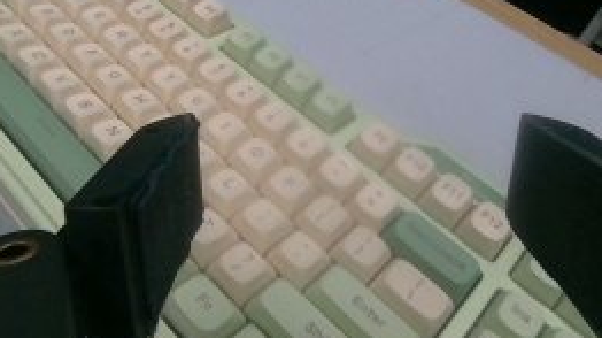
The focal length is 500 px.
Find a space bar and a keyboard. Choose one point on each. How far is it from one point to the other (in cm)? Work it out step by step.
Space bar: at (58, 155), depth ≈ 18.2 cm
Keyboard: at (361, 297), depth ≈ 16.7 cm
Difference in the image plane ≈ 11.9 cm
Depth difference = 18.2 − 16.7 = 1.5 cm
Distance = √(difference in the image plane² + depth difference²) = √(11.9² + 1.5²) = 12.0 cm
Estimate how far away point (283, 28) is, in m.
0.335
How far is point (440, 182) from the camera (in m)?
0.204
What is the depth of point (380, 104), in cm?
30.0
